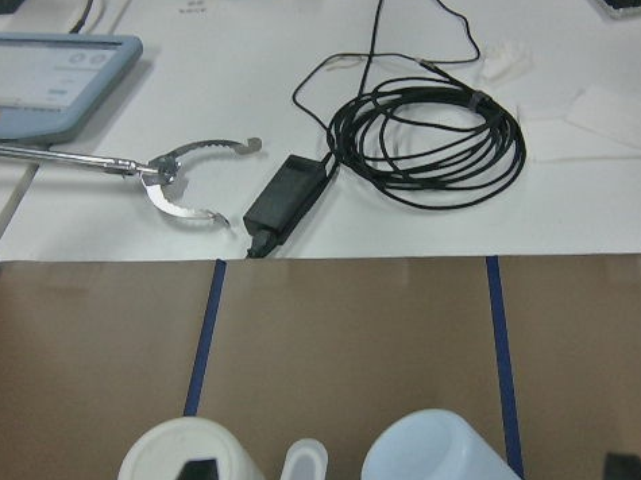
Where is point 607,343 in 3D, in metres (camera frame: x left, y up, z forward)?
(-0.218, -0.078, 0.462)

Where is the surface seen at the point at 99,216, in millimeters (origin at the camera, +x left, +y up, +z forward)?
(252, 27, 737)

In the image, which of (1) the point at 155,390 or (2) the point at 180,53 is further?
(2) the point at 180,53

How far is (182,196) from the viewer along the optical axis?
73.9 centimetres

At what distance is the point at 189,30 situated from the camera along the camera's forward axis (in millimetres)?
973

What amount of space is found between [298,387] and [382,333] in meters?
0.078

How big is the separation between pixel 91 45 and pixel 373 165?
0.475 m

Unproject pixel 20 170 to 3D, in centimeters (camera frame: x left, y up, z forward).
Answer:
(37.2, 8.6, 80.7)

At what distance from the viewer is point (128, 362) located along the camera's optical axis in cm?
51.7

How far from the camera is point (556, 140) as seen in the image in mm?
710

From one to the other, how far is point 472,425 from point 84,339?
1.062ft

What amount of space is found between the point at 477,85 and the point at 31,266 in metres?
0.551

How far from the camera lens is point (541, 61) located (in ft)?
2.644

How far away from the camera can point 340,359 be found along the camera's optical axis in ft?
1.603

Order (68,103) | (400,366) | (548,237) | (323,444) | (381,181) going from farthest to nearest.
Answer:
(68,103)
(381,181)
(548,237)
(400,366)
(323,444)

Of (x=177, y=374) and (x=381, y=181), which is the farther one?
(x=381, y=181)

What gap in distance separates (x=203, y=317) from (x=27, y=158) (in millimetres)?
392

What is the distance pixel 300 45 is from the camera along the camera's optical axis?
905 mm

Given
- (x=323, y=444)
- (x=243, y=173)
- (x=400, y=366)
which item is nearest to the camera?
(x=323, y=444)

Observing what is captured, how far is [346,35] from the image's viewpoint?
0.905 m

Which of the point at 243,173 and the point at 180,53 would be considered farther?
the point at 180,53

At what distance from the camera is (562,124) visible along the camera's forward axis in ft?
2.377

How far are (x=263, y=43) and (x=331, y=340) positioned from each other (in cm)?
56.3
